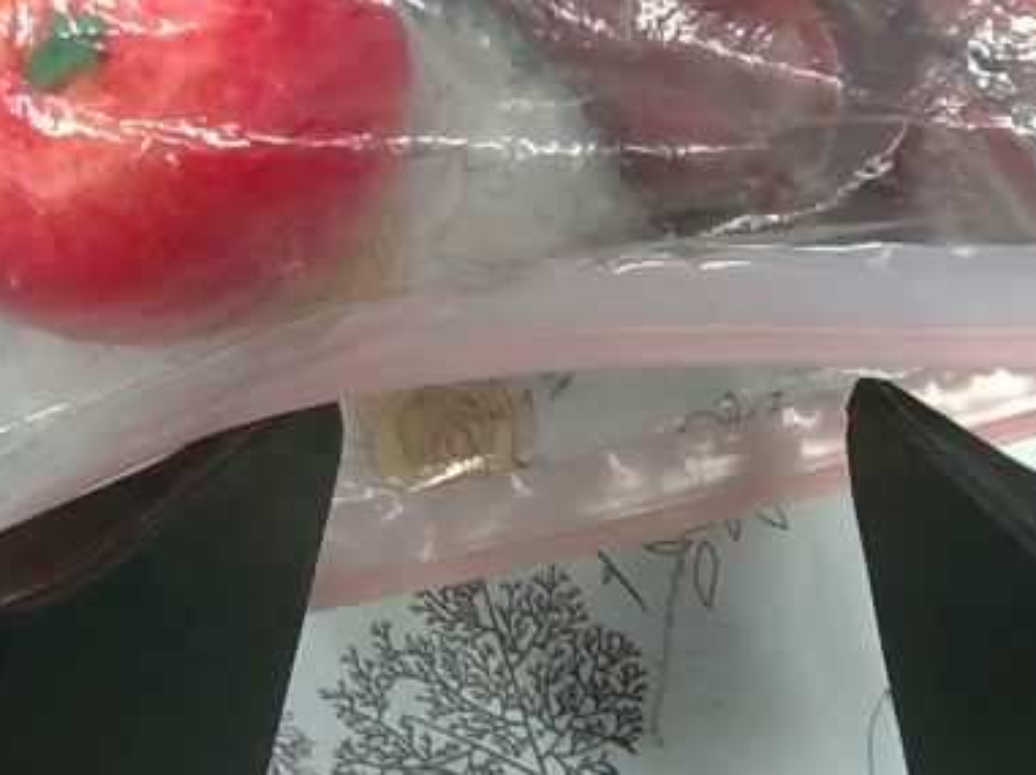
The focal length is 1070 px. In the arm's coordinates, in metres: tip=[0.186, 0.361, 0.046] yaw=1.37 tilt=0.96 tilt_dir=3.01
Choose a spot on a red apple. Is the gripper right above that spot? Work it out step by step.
Red apple: pixel (99, 61)
Spot straight below the gripper: (611, 399)
Error right in the picture ≈ -0.056 m
Error up in the picture ≈ 0.043 m
Picture right, in the arm's axes = (cos(yaw), sin(yaw)) = (cos(1.37), sin(1.37)) = (0.199, 0.980)
Picture up, in the arm's axes = (-sin(yaw), cos(yaw)) = (-0.980, 0.199)
Move = error right · picture right + error up · picture up = -0.056 · (0.199, 0.980) + 0.043 · (-0.980, 0.199) = (-0.053, -0.046) m
New position = tip + move = (0.186, 0.361) + (-0.053, -0.046) = (0.133, 0.315) m
Distance to move = √((-0.053)² + (-0.046)²) = 0.070 m
Lined up (within 0.02 m)? 0.070 ≥ 0.02, so no
